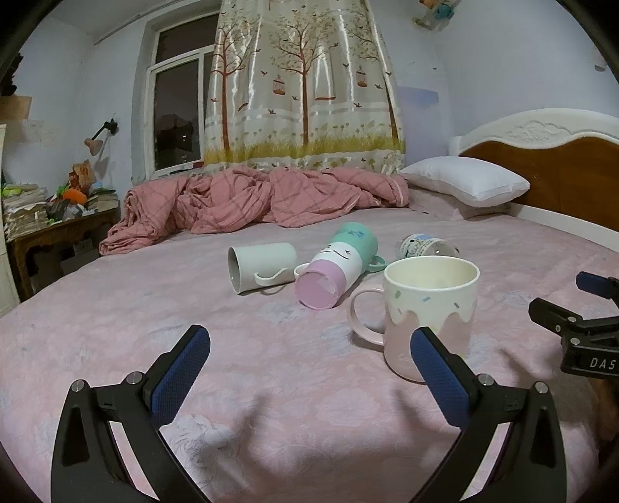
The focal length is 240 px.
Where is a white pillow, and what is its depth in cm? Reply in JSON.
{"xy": [464, 180], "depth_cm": 75.8}
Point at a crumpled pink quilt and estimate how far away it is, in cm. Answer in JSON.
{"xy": [252, 201], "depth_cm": 101.6}
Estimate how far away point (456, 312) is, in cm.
14.1
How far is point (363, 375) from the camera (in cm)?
19.0
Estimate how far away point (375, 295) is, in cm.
34.8
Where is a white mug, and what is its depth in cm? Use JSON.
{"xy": [263, 265], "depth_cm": 38.4}
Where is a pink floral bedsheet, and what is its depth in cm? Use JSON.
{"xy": [271, 387], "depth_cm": 18.5}
